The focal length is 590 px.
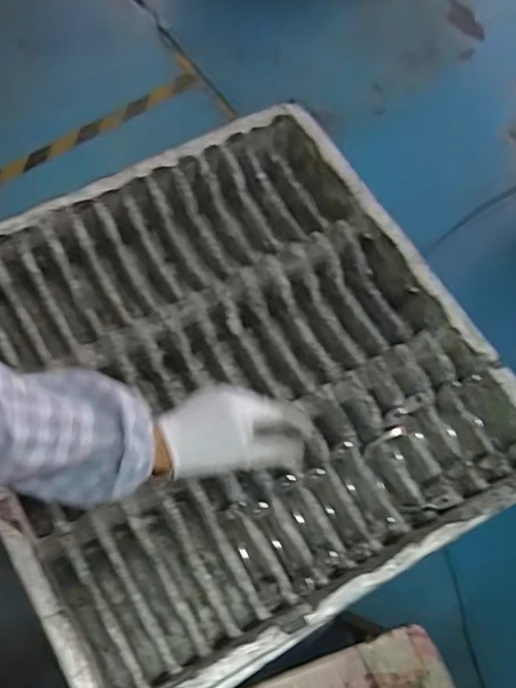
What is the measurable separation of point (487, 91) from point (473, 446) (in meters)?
1.619

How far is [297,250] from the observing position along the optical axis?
71.6cm

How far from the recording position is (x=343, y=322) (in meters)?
0.742

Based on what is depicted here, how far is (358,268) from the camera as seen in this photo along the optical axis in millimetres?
752

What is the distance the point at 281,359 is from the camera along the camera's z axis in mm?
696

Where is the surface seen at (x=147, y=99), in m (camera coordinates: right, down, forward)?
(-0.314, -0.661, 1.747)

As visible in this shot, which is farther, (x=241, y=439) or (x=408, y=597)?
(x=408, y=597)

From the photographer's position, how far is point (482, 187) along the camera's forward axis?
175.3 cm

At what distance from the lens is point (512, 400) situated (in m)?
0.674

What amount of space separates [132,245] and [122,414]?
33.9cm

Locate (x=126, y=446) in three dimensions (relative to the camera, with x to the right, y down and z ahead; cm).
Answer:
(-10.7, 8.3, 46.3)

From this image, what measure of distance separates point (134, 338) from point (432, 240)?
119.5 cm

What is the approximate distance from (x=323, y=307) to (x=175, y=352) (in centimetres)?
18.4

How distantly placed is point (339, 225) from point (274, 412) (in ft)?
1.014

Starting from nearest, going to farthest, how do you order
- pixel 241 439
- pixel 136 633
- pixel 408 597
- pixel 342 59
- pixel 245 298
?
pixel 241 439
pixel 136 633
pixel 245 298
pixel 408 597
pixel 342 59

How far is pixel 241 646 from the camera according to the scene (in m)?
0.510

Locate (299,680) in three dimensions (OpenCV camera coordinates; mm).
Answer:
(58, 454, 746)

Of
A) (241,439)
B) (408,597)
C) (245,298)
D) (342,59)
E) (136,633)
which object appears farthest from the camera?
(342,59)

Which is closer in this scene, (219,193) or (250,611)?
(250,611)

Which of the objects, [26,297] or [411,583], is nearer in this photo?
[26,297]

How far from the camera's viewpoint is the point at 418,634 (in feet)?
2.607

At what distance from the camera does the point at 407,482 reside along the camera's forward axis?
25.32 inches

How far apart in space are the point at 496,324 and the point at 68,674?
1.370 metres
